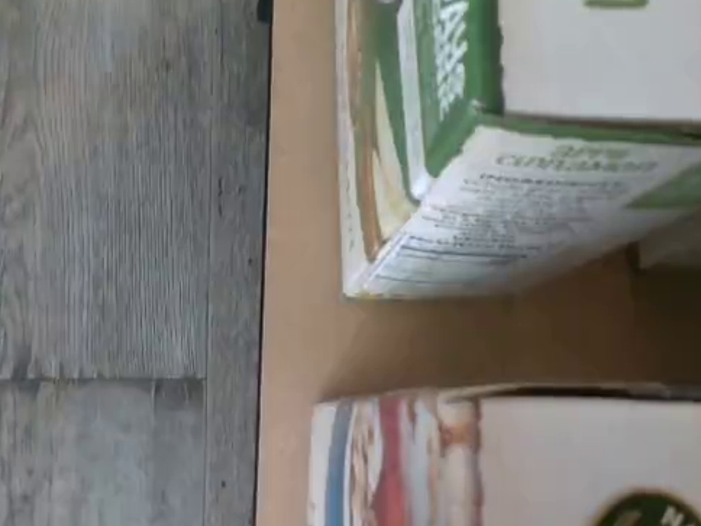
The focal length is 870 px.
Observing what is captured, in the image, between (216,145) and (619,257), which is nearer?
(619,257)

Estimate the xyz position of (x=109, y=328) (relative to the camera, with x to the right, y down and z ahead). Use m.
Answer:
(-0.108, 0.029, 0.392)

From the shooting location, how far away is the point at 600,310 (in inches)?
12.83

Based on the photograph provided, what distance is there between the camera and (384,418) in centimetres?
16.2

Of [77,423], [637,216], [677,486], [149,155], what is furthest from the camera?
[149,155]

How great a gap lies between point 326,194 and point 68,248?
13.9 cm

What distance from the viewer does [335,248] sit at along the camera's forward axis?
0.324 m

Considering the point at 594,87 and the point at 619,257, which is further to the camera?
the point at 619,257

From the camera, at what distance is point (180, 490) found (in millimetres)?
380

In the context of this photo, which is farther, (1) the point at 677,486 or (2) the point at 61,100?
(2) the point at 61,100

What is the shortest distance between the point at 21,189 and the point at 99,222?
3.8 cm

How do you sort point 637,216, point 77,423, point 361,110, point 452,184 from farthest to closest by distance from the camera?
point 77,423 > point 361,110 > point 637,216 > point 452,184

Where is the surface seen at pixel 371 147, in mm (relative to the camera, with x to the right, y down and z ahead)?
(5, -29, 218)

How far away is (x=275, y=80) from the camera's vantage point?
0.336 metres

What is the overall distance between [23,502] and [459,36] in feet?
1.055

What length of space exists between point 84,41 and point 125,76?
0.025 meters

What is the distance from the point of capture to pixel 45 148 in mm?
405

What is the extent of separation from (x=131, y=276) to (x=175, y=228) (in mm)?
30

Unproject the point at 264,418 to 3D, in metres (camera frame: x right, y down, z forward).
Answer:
(-0.031, 0.056, 0.315)

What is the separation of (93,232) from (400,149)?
254 millimetres

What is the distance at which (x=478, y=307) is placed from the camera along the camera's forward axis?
12.70 inches

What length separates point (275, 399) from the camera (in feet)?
1.033

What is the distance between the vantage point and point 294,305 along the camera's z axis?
0.321 meters
